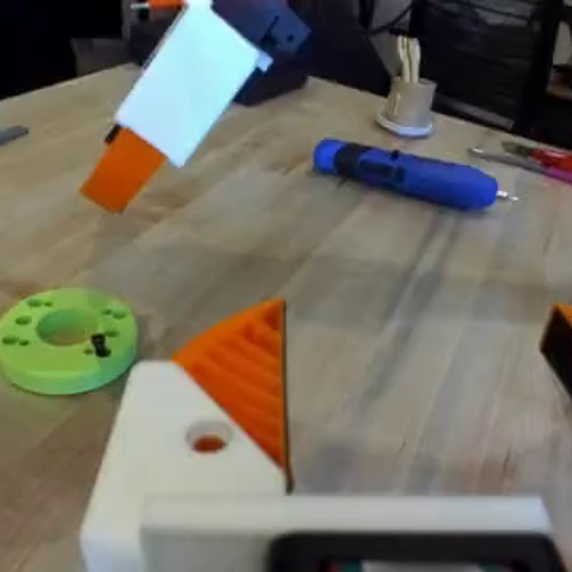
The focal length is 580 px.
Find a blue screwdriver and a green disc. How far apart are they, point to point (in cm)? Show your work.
Blue screwdriver: at (453, 185), depth ≈ 62.2 cm
Green disc: at (51, 363), depth ≈ 35.3 cm
Offset across the image ≈ 36.2 cm
Depth offset = 62.2 - 35.3 = 26.9 cm
Straight-line distance = √(offset across the image² + depth offset²) = √(36.2² + 26.9²) = 45.1 cm
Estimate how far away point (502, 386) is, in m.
0.423
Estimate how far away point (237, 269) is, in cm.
49.5
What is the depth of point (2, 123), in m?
0.663
